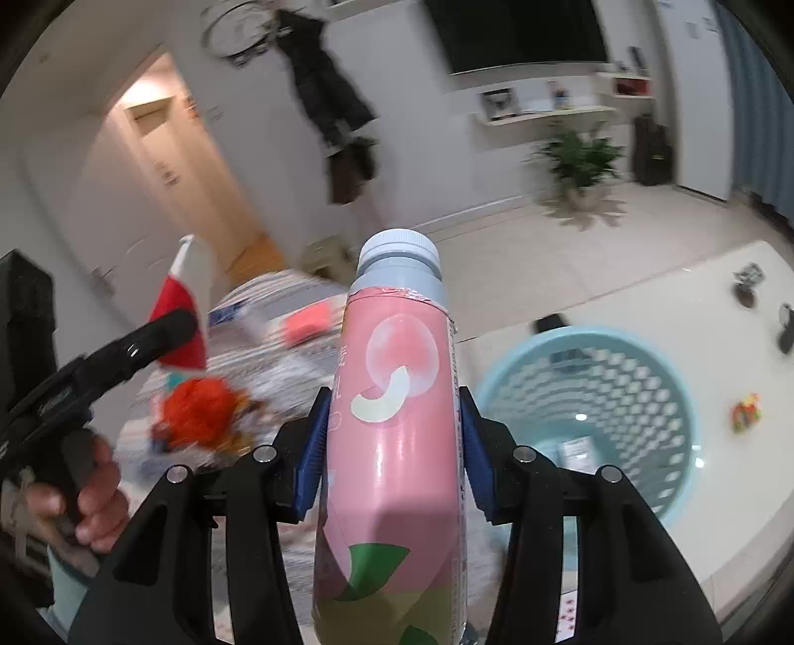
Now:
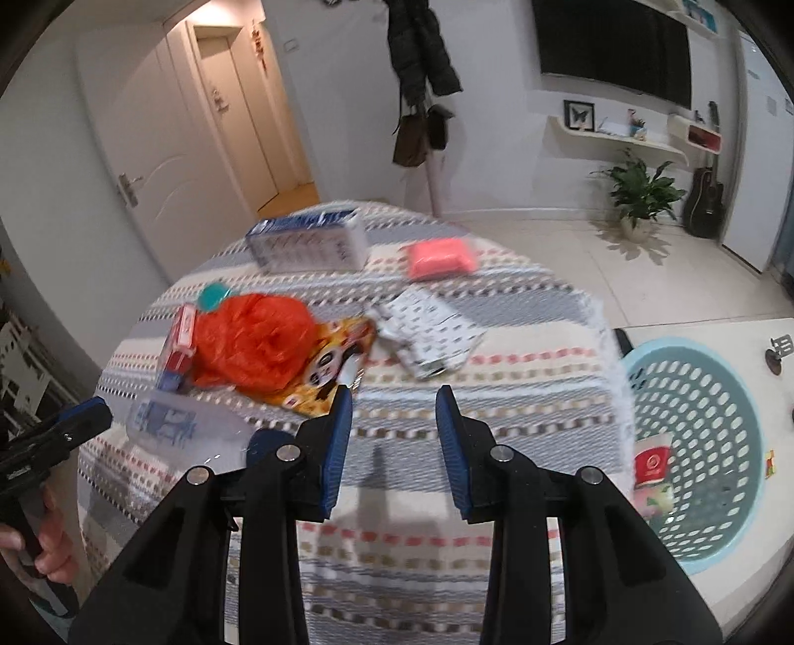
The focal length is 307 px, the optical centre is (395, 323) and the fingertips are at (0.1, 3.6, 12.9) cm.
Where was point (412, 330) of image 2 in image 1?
[279, 388]
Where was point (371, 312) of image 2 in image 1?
[259, 379]
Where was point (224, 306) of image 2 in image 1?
[175, 392]
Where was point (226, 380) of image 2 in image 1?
[187, 440]
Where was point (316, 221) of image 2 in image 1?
[221, 317]
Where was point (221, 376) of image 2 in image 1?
[184, 437]
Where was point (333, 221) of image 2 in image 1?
[230, 315]
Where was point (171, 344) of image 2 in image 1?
[152, 421]
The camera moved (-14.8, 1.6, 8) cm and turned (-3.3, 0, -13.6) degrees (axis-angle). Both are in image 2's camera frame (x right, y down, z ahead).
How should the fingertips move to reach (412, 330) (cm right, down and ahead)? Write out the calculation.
Same point in image 1: (279, 388)
Lens distortion: too large to triangulate
Estimated depth: about 24.1 cm
Right of the camera = (x - centre x) * depth / focal length = (412 - 395) * 24.1 / 307 = 1.3 cm
Down from the camera = (y - centre y) * depth / focal length = (330 - 323) * 24.1 / 307 = 0.5 cm
Offset = (right, down, depth) - fingertips = (1.3, 0.5, 24.1) - (0.1, 3.6, 12.9) = (1.2, -3.1, 11.2) cm
Between the fingers? no
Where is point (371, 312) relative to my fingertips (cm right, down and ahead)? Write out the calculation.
Same point in image 1: (259, 379)
Lens distortion: too large to triangulate
Estimated depth: about 25.3 cm
Right of the camera = (x - centre x) * depth / focal length = (371 - 395) * 25.3 / 307 = -2.0 cm
Down from the camera = (y - centre y) * depth / focal length = (312 - 323) * 25.3 / 307 = -0.9 cm
Offset = (right, down, depth) - fingertips = (-2.0, -0.9, 25.3) - (0.1, 3.6, 12.9) = (-2.1, -4.5, 12.4) cm
Between the fingers? no
